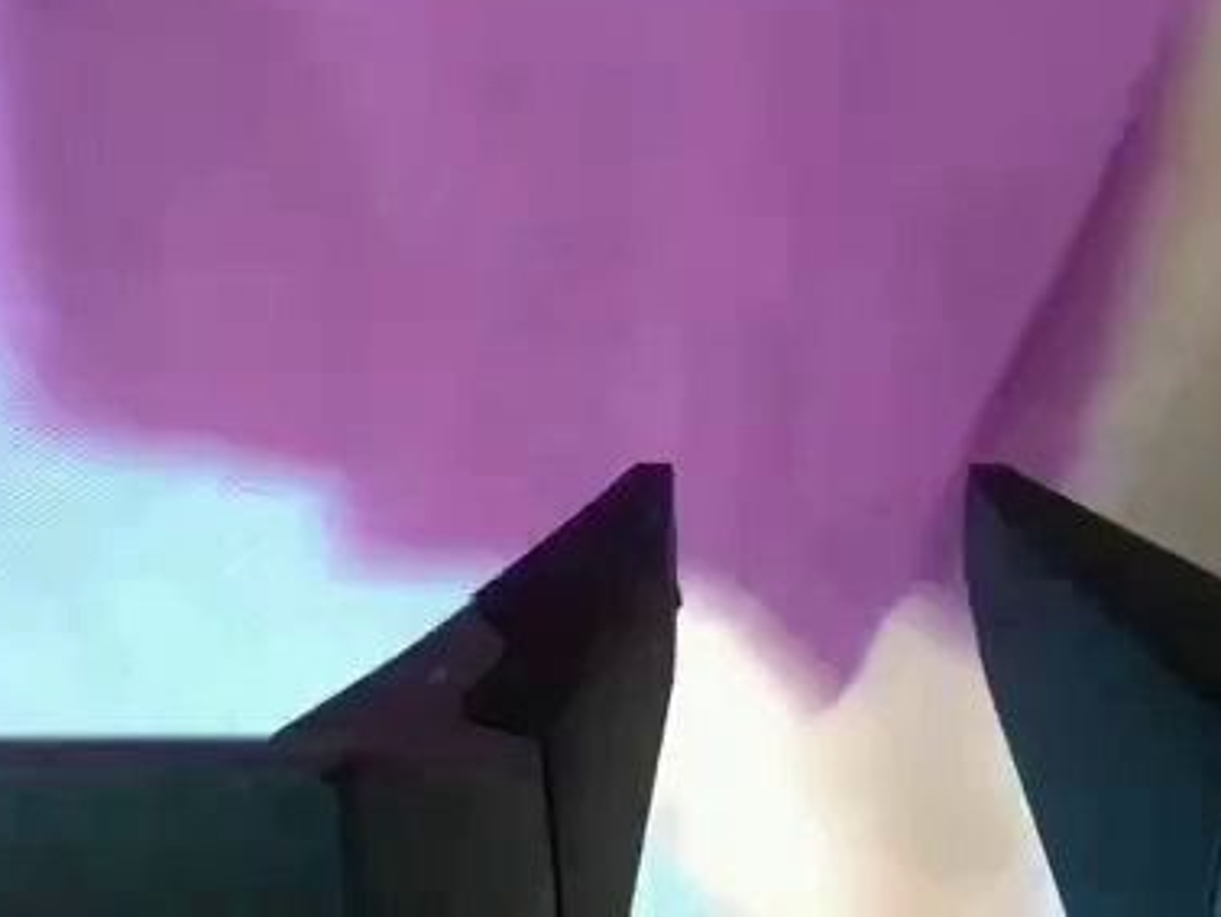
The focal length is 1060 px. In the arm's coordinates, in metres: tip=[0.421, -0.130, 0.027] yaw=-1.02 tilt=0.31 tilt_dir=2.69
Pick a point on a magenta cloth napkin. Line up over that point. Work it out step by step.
Magenta cloth napkin: pixel (536, 92)
Where the gripper would land: (873, 370)
Error right in the picture ≈ -0.041 m
Error up in the picture ≈ 0.034 m
Picture right, in the arm's axes = (cos(yaw), sin(yaw)) = (cos(-1.02), sin(-1.02)) = (0.523, -0.852)
Picture up, in the arm's axes = (-sin(yaw), cos(yaw)) = (0.852, 0.523)
Move = error right · picture right + error up · picture up = -0.041 · (0.523, -0.852) + 0.034 · (0.852, 0.523) = (0.008, 0.053) m
Target = tip + move = (0.421, -0.130) + (0.008, 0.053) = (0.429, -0.077) m
Distance to move = √(0.008² + 0.053²) = 0.054 m
Already lined up (within 0.02 m)? 0.054 ≥ 0.02, so no
